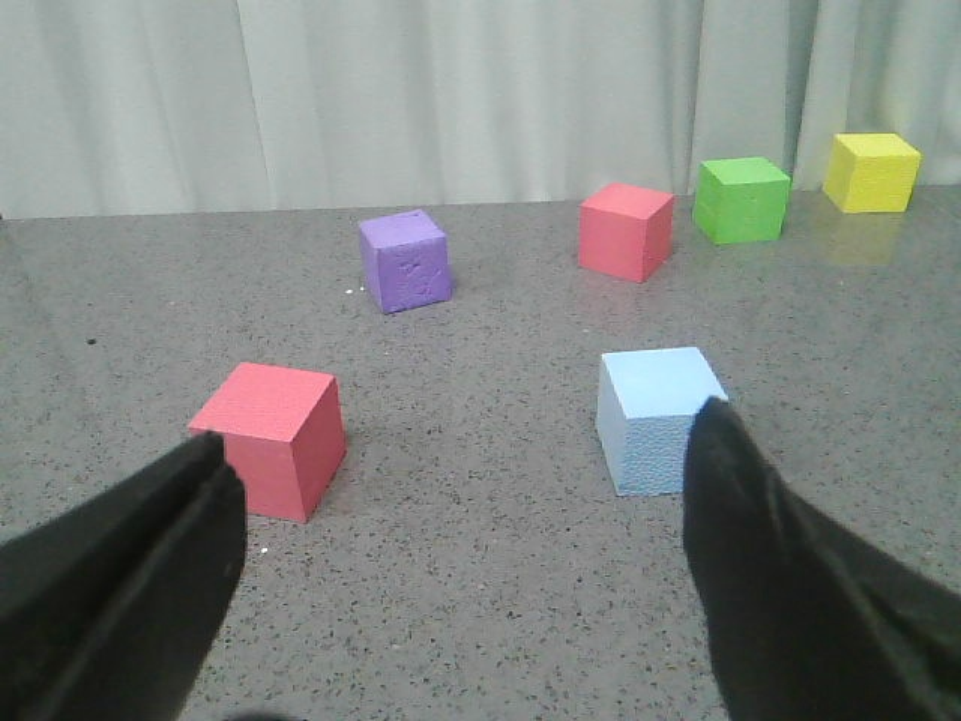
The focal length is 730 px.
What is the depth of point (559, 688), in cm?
32.9
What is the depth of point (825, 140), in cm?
75.3
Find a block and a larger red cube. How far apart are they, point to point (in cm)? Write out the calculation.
Block: at (275, 413), depth ≈ 40.1 cm
Larger red cube: at (625, 218), depth ≈ 60.5 cm
Gap across the image ≈ 26.7 cm
Depth gap = 60.5 − 40.1 = 20.4 cm
Total distance = √(gap across the image² + depth gap²) = √(26.7² + 20.4²) = 33.6 cm
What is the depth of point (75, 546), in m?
0.072
